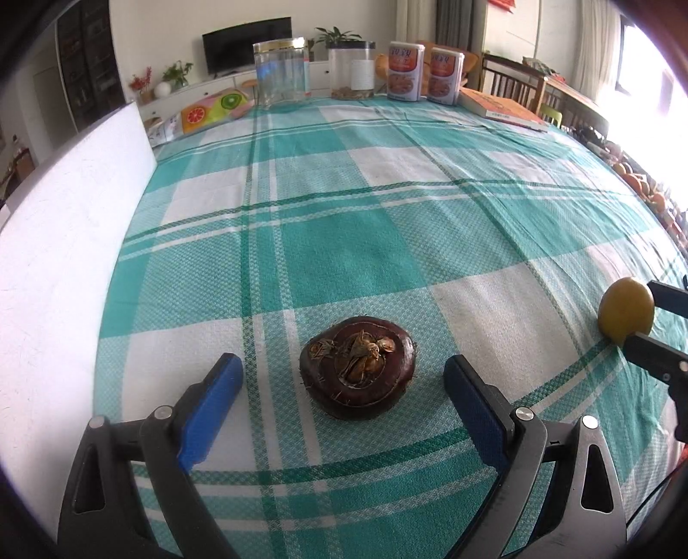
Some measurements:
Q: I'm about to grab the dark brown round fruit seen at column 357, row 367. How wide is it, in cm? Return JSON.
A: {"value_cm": 4.5}
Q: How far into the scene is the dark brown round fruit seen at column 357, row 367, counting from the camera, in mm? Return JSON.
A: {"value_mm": 92}
